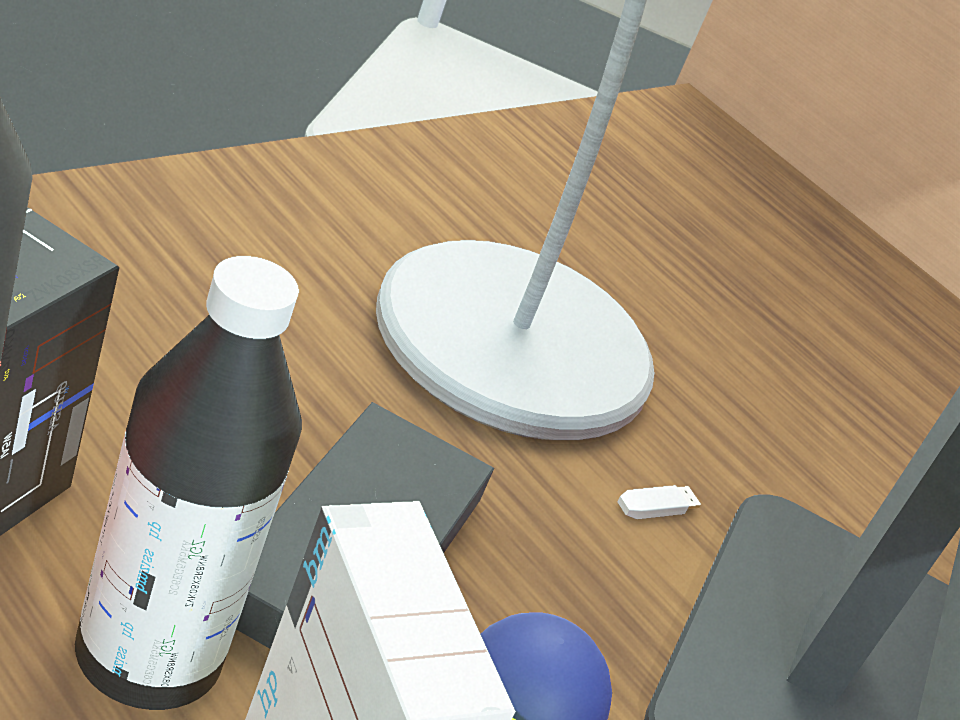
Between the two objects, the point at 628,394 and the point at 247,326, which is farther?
the point at 628,394

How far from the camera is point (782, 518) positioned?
33.57 inches

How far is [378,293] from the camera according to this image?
0.899 metres

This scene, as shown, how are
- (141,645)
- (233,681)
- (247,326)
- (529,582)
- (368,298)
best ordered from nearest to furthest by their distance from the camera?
(247,326) → (141,645) → (233,681) → (529,582) → (368,298)

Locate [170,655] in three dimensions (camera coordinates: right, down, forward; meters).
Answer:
(-0.123, 0.117, 0.617)

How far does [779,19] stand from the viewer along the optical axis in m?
1.203

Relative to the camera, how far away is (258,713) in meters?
0.569

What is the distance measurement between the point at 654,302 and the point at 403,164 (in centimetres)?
19.1

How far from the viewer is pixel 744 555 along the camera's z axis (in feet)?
2.683

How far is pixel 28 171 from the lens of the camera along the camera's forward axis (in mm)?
490

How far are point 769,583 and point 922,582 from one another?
10.0 centimetres

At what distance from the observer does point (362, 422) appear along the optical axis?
0.779 m

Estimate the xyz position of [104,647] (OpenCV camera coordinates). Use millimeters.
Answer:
(-150, 115, 622)

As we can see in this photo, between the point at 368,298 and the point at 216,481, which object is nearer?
the point at 216,481

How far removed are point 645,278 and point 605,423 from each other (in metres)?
0.187

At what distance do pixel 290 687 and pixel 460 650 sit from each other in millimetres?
86

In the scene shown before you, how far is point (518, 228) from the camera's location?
101.9 centimetres
